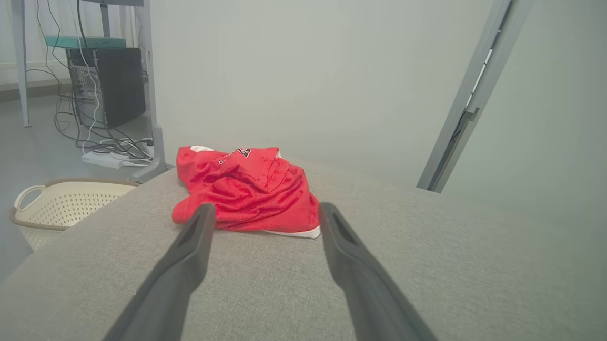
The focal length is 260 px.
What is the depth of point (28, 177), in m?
1.02
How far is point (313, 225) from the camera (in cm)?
29.9
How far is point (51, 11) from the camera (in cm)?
130.4
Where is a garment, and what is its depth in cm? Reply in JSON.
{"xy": [249, 189], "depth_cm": 32.4}
